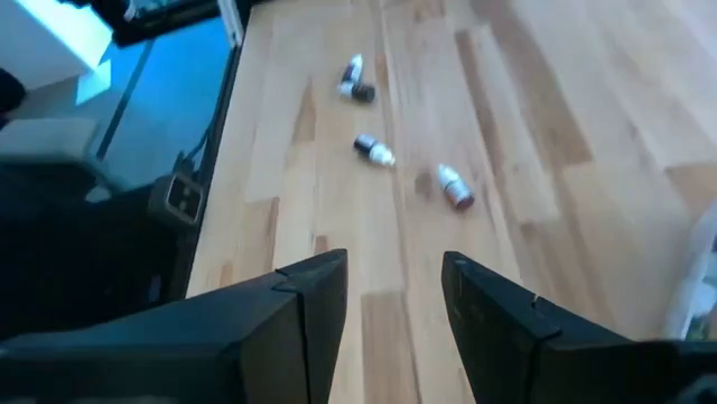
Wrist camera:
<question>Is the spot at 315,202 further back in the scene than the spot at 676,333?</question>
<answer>yes</answer>
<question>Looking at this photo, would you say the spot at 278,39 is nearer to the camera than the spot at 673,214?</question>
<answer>no</answer>
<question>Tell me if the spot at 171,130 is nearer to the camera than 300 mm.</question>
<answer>no</answer>
